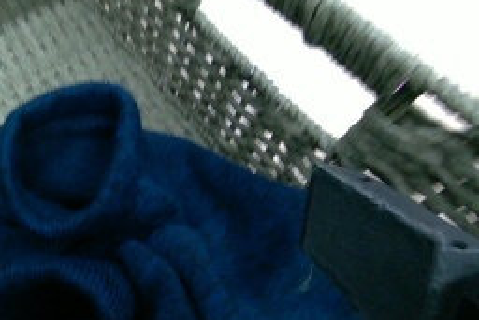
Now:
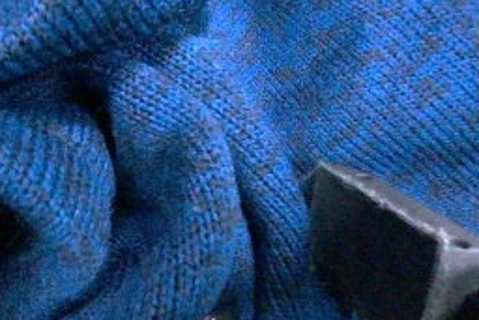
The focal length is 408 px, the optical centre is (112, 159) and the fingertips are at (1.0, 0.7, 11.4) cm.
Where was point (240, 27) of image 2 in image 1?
[221, 231]
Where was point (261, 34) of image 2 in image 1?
[235, 235]
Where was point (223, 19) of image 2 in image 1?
[210, 227]
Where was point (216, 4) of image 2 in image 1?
[202, 217]
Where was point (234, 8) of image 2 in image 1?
[217, 221]
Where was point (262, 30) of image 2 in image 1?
[236, 233]
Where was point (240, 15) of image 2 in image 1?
[221, 225]
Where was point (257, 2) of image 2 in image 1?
[231, 218]
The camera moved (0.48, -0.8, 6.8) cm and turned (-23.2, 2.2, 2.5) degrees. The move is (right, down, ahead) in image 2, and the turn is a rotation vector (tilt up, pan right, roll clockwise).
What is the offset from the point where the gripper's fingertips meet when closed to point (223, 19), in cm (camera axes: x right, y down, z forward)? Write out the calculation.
In image 1: (210, 227)
Lens distortion: small
Corrected for the turn = (210, 227) rotated by (23.2, -2.2, -2.5) degrees = (194, 55)
Parallax in y = 55 - 19 = 36 px
Pixels from centre = 55 - 159 = -104 px
Depth = (focal length · move down - pixels from centre · move ahead) / parallax = (408 · (-0.8) - (-104) · 6.8) / 36 = (-326.4 - (-707.2)) / 36 = 380.8 / 36 = 10.6 cm
Right of the camera = (x - centre x) · depth / focal length = (223 - 112) · 10.6 / 408 = 2.9 cm
Down from the camera = (y - centre y) · depth / focal length = (19 - 159) · 10.6 / 408 = -3.6 cm
Offset = (right, down, depth) - fingertips = (2.9, -3.6, 10.6) - (1.0, 0.7, 11.4) = (1.9, -4.3, -0.8) cm
Would the fingertips close on that exact spot? no
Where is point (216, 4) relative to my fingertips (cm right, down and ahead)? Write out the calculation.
In image 1: (202, 217)
Lens distortion: small
Corrected for the turn = (202, 217) rotated by (23.2, -2.2, -2.5) degrees = (187, 45)
Parallax in y = 45 - 4 = 41 px
Pixels from centre = 45 - 159 = -114 px
Depth = (focal length · move down - pixels from centre · move ahead) / parallax = (408 · (-0.8) - (-114) · 6.8) / 41 = (-326.4 - (-775.2)) / 41 = 448.8 / 41 = 10.9 cm
Right of the camera = (x - centre x) · depth / focal length = (216 - 112) · 10.9 / 408 = 2.8 cm
Down from the camera = (y - centre y) · depth / focal length = (4 - 159) · 10.9 / 408 = -4.1 cm
Offset = (right, down, depth) - fingertips = (2.8, -4.1, 10.9) - (1.0, 0.7, 11.4) = (1.8, -4.8, -0.5) cm
Would the fingertips close on that exact spot? no
